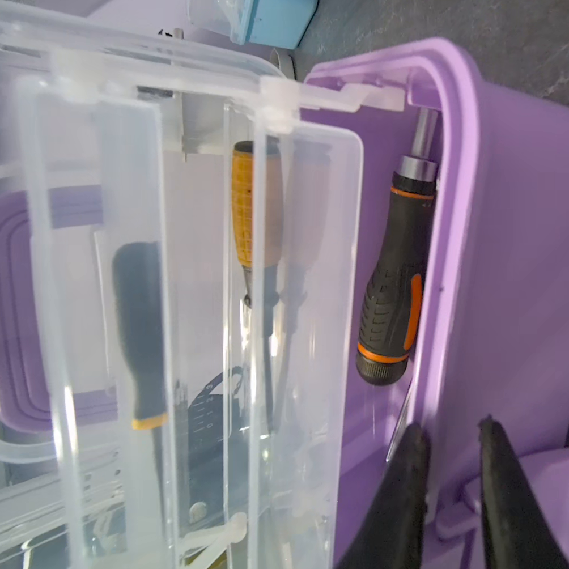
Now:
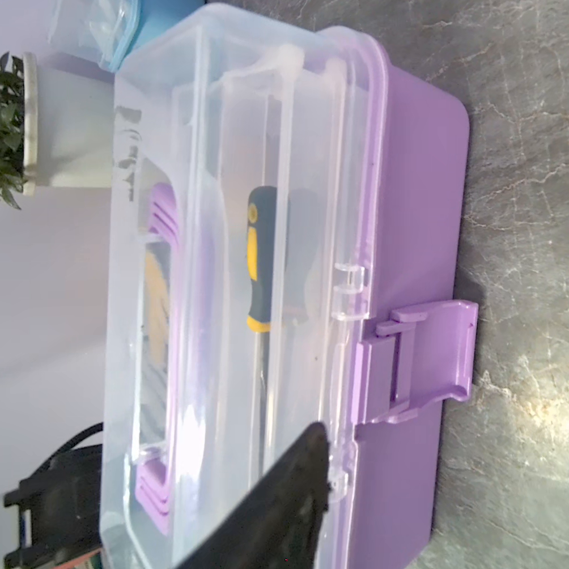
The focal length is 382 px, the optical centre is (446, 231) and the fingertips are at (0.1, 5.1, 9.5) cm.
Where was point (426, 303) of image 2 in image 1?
[529, 457]
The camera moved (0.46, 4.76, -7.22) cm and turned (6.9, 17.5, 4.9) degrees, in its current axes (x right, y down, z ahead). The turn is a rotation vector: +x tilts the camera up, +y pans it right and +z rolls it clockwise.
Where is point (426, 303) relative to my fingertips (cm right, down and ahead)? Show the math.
Same point in image 1: (529, 457)
Lens distortion: small
With the camera's turn undone = (529, 457) rotated by (-6.9, -17.5, -4.9) degrees = (435, 513)
Disparity in y = 513 − 303 = 210 px
Pixels from centre = 513 − 231 = 282 px
Depth = (focal length × move down − pixels from centre × move ahead) / disparity = (382 × 4.76 − 282 × (-7.22)) / 210 = (1818.32 − (-2036.04)) / 210 = 3854.36 / 210 = 18.4 cm
Right of the camera ≈ -1.0 cm
Down from the camera ≈ 3.2 cm
Offset = (right, down, depth) − fingertips = (-1.0, 3.2, 18.4) − (0.1, 5.1, 9.5) = (-1.1, -1.9, 8.9) cm
Between the fingers? no
